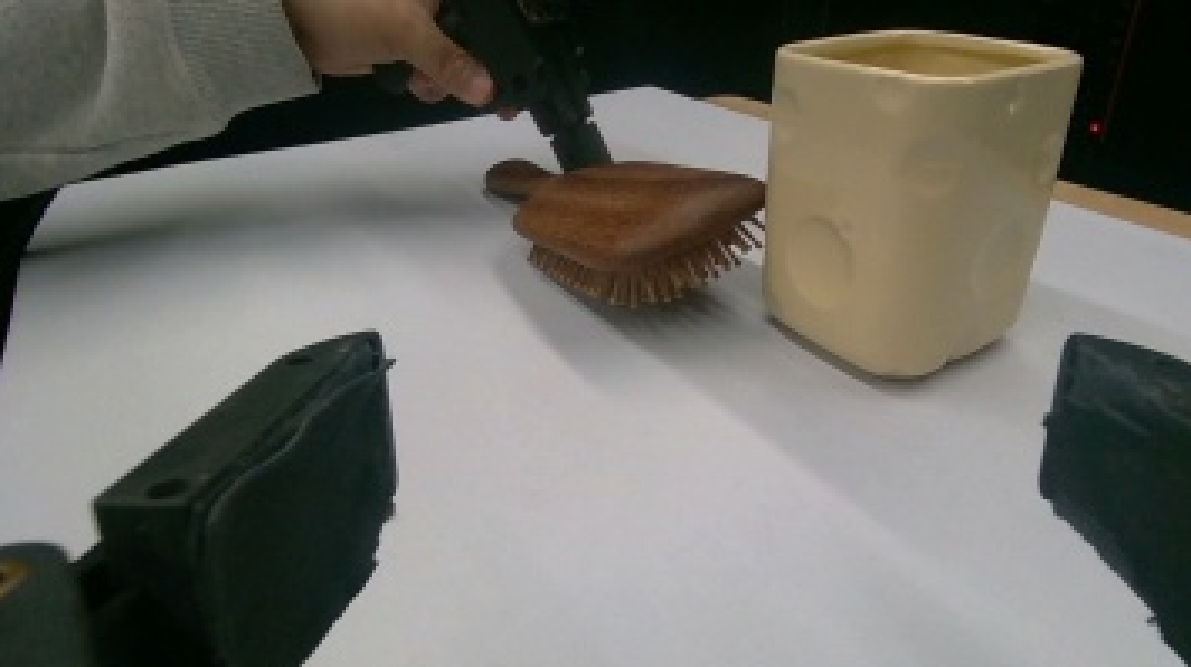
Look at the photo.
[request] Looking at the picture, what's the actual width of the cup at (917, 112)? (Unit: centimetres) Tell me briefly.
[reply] roughly 9.5 cm
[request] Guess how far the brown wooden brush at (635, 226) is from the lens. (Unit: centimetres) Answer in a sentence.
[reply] The camera is 28.8 cm from the brown wooden brush at (635, 226).
